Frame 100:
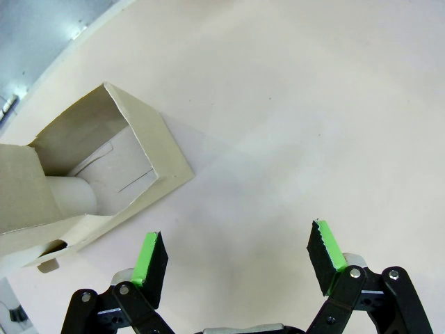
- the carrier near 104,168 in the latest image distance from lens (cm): 26.2
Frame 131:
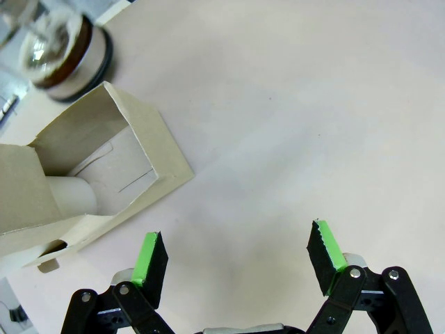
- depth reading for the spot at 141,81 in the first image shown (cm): 26.1
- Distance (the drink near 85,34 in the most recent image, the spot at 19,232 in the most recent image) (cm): 17.9
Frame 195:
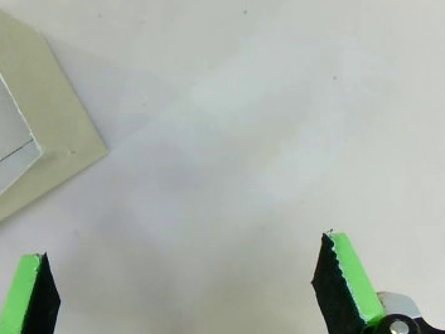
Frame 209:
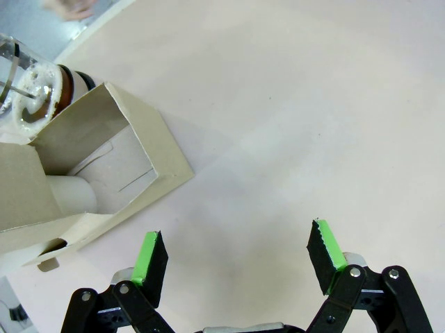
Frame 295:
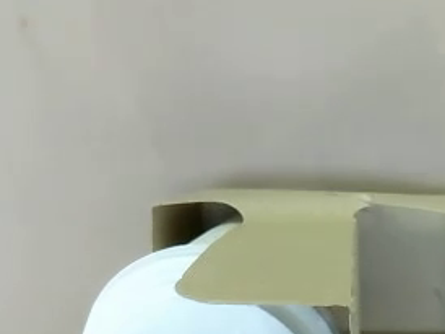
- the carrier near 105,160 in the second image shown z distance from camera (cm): 26.2
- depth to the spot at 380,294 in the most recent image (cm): 39.9
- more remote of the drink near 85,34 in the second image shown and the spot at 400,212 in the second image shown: spot at 400,212 in the second image shown
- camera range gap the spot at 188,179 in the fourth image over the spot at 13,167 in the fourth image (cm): 10.7
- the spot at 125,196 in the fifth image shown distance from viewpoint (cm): 42.7
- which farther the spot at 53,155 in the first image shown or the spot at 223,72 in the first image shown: spot at 223,72 in the first image shown
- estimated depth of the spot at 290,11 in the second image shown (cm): 24.0
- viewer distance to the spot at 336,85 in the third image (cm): 23.9
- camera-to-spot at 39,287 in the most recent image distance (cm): 44.3
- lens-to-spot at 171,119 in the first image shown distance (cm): 25.3
